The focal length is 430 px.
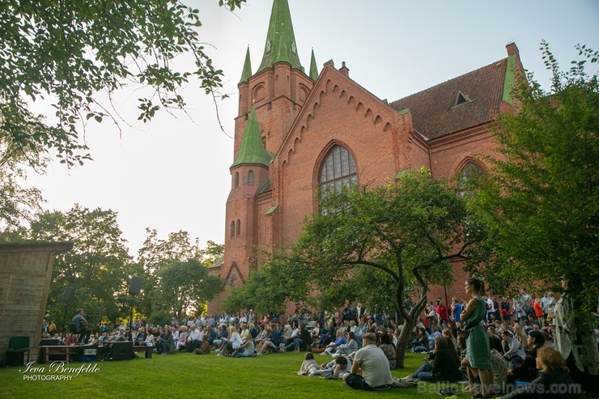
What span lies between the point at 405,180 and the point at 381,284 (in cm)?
598

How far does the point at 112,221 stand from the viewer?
42250 mm

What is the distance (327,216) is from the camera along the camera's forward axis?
40.9 feet

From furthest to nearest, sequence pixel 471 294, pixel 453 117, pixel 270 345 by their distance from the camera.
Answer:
pixel 453 117, pixel 270 345, pixel 471 294

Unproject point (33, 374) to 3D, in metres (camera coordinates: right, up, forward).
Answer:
(-6.19, -4.07, 9.92)

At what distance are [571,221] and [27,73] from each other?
994 centimetres

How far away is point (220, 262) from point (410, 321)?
3108cm

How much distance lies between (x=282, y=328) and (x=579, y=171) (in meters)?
15.0

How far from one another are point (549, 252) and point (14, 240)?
34408 mm

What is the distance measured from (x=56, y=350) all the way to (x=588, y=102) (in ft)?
50.5

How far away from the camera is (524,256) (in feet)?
26.0

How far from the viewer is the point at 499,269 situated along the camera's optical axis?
36.1ft

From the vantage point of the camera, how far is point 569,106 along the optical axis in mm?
8344

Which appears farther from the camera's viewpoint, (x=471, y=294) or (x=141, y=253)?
(x=141, y=253)

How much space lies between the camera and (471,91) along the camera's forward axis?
1100 inches

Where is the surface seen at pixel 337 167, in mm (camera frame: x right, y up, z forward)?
(2463, 2066, 27891)

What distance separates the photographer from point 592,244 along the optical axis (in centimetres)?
746

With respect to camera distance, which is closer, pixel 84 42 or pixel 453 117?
pixel 84 42

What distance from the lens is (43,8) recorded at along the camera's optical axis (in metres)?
7.48

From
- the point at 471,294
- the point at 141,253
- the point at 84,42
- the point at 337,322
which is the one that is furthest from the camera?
the point at 141,253

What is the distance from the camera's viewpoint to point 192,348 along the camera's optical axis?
62.8 feet

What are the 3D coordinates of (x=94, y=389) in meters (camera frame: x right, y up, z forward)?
(-3.71, -3.44, 7.71)

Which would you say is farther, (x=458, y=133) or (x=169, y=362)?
(x=458, y=133)
